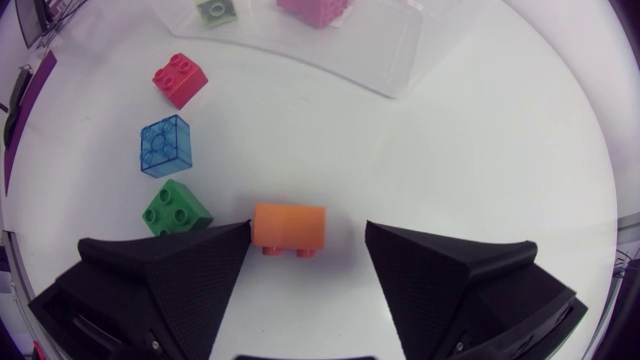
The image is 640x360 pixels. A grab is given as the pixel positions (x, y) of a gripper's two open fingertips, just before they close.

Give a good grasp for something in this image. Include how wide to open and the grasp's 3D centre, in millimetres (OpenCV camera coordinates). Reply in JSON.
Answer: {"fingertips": [[291, 272], [294, 188]], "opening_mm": 46, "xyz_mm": [-10, 33, 118]}

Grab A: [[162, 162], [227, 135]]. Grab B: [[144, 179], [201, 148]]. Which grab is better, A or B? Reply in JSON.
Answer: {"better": "B", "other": "finger_hits_object"}

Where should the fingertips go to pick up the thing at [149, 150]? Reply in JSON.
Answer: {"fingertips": [[135, 197], [211, 103]]}

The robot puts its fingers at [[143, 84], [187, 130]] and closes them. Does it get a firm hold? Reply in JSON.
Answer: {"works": false, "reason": "blocked"}

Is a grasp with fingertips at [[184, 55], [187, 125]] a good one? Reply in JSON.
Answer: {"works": false, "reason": "blocked"}

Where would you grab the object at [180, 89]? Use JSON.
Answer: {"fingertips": [[160, 65], [209, 106]]}

